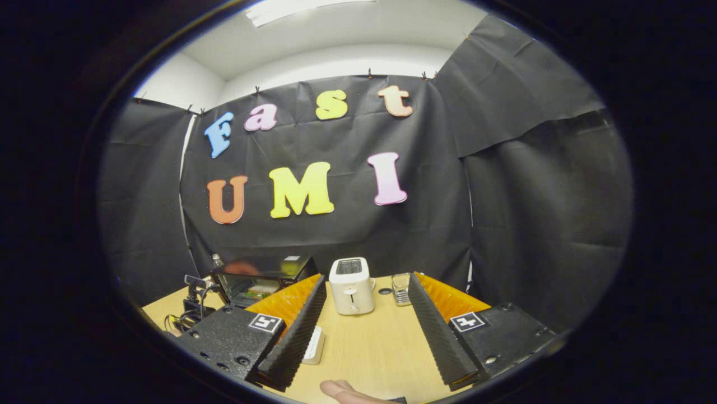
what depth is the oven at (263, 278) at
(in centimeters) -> Close to 45.4 cm.
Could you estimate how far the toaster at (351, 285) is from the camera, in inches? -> It's about 19.5 in away.
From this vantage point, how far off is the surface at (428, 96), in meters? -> 0.878 m from the camera.
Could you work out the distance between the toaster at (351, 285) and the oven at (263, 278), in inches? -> approx 10.8 in
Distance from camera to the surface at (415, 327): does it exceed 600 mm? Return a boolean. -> False
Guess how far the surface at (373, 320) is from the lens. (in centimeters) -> 46.7 cm.
